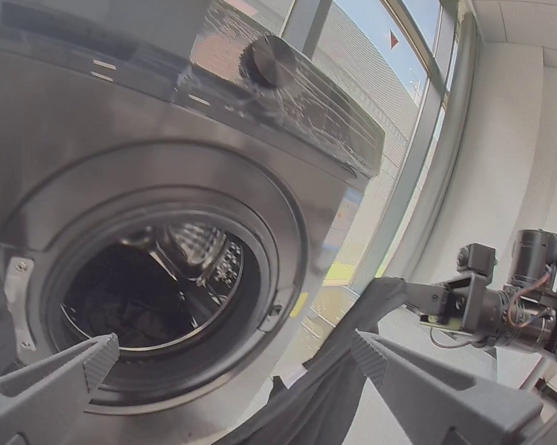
Prompt: Compute the depth of point (434, 235) in camera coordinates. (in millimetres)
Response: Approx. 2101 mm

Prompt: Please tell me the depth of point (135, 288) as seen from the camera. (in millimetres)
Response: Approx. 470 mm

Prompt: Depth reading at point (183, 168)? (in millimetres)
Response: Approx. 232 mm

Prompt: Which sits closer to the camera, point (203, 422) or point (332, 97), in this frame?
Response: Point (332, 97)

